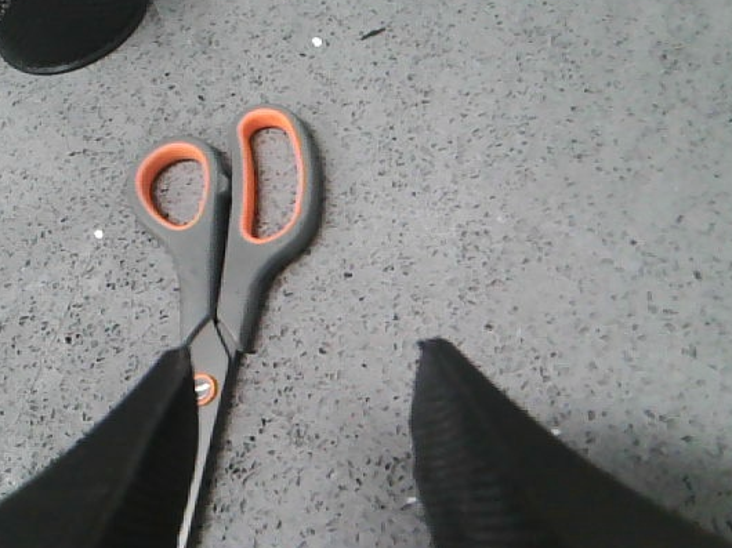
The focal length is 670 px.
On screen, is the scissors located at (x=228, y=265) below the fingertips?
no
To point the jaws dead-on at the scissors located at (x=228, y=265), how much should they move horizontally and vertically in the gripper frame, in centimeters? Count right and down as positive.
[-2.8, 3.4]
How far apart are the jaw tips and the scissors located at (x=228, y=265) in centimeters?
13.3
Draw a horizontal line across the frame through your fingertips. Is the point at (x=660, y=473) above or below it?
below
